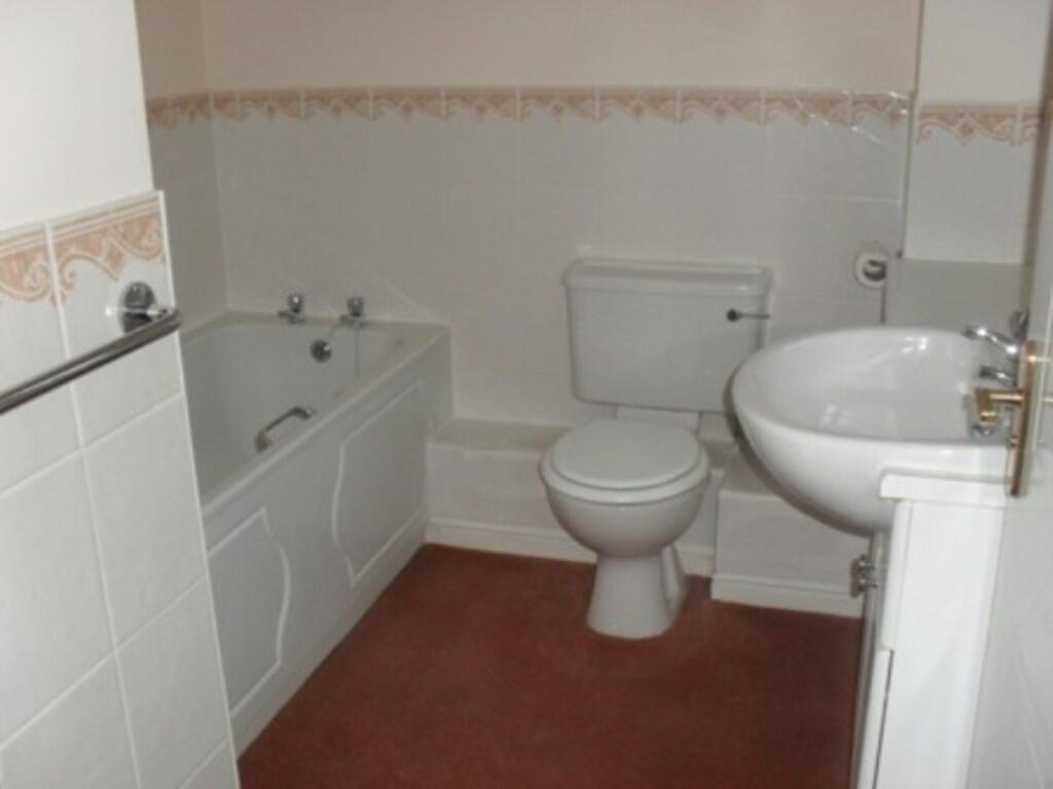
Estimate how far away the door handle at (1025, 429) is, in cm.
93.0
